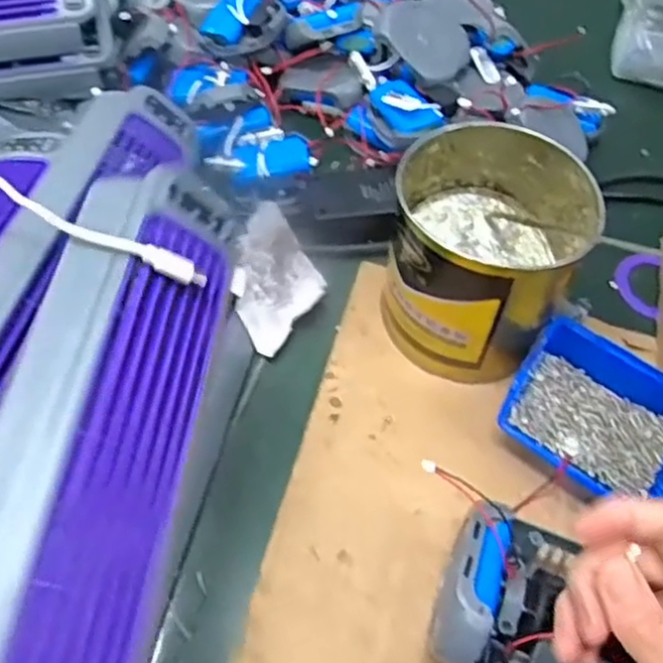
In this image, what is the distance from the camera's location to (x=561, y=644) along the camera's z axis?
0.990 ft

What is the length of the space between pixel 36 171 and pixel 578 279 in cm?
39.7

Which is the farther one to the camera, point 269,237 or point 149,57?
point 149,57

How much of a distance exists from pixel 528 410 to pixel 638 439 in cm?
7.0

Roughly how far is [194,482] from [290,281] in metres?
0.149

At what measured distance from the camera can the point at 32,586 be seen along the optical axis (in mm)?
233

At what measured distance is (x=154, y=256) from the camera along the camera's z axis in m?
0.289

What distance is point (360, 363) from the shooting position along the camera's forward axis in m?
0.474

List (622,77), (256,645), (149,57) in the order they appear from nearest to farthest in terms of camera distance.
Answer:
(256,645) → (149,57) → (622,77)

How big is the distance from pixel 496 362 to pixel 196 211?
9.12 inches

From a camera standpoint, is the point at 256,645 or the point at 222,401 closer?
the point at 256,645

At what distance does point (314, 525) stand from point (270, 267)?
0.168 metres

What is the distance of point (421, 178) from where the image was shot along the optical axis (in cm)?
45.2

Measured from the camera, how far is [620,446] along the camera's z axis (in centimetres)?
43.9

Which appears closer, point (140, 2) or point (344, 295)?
point (344, 295)

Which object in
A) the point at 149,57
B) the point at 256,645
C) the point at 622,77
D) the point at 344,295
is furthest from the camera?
the point at 622,77

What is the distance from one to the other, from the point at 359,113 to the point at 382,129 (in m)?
0.035

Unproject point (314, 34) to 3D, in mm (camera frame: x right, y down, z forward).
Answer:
(-15, -254, 564)

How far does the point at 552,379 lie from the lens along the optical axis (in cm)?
45.9

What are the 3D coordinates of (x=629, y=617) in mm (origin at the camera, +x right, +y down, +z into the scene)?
(117, 110, 282)

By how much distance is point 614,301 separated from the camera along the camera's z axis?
0.524 m

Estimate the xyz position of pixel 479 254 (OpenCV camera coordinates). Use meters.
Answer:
(0.104, -0.055, 0.479)

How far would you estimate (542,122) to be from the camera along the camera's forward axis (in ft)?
1.779
